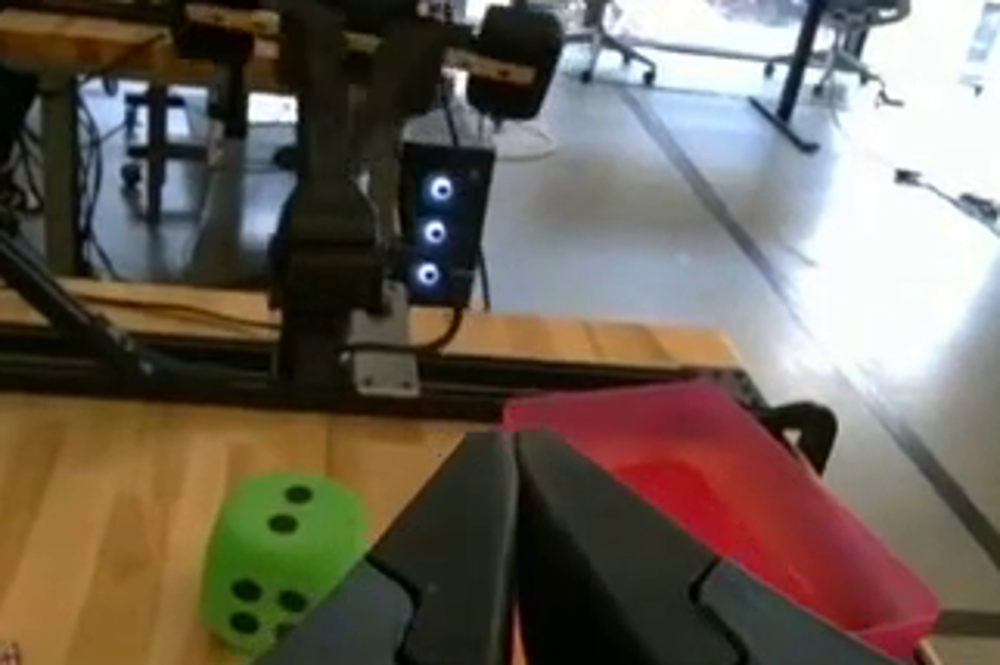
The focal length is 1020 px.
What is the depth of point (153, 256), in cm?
272.9
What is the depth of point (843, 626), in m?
0.657
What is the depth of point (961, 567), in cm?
206.3
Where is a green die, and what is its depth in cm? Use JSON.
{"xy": [287, 548], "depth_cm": 54.2}
